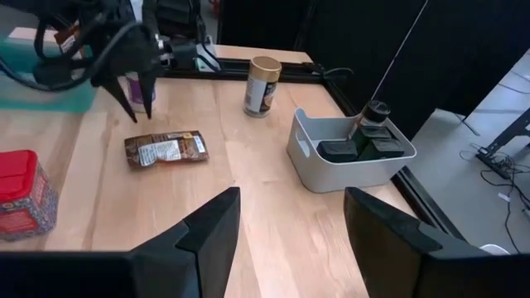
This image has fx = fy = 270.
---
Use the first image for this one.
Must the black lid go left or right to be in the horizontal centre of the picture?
left

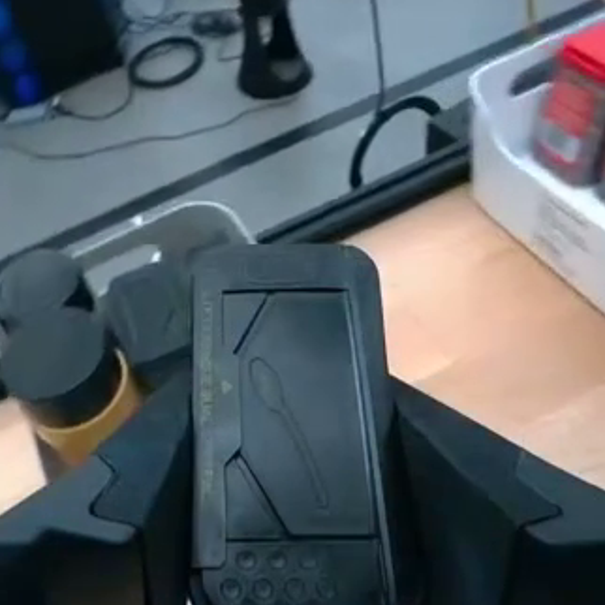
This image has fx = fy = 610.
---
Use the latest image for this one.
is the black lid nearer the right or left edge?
left

